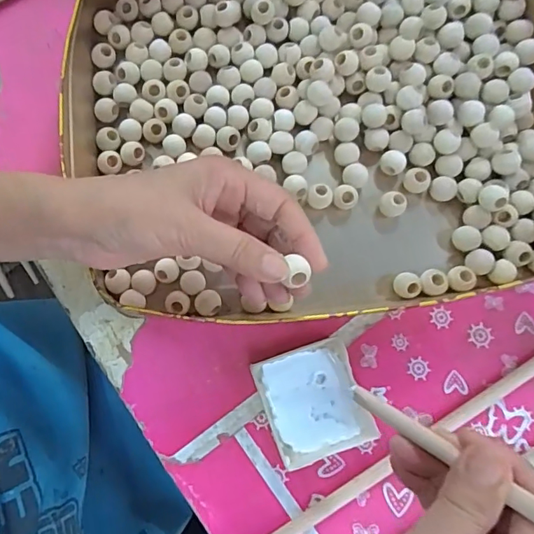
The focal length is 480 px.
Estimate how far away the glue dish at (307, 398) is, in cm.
35.1
